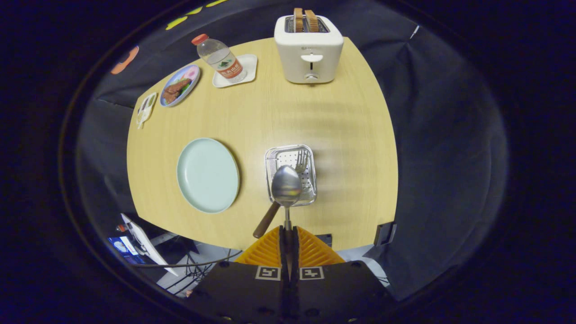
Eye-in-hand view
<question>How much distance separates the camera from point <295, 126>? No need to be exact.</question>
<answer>About 314 millimeters.</answer>
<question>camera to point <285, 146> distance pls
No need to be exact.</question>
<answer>About 301 millimeters.</answer>
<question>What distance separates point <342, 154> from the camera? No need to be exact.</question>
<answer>About 305 millimeters.</answer>
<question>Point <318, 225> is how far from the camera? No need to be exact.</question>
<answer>About 309 millimeters.</answer>
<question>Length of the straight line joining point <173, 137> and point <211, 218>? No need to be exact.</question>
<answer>About 309 millimeters.</answer>
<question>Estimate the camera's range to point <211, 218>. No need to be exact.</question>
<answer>About 328 millimeters.</answer>
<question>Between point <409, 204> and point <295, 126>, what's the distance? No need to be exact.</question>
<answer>About 425 millimeters.</answer>
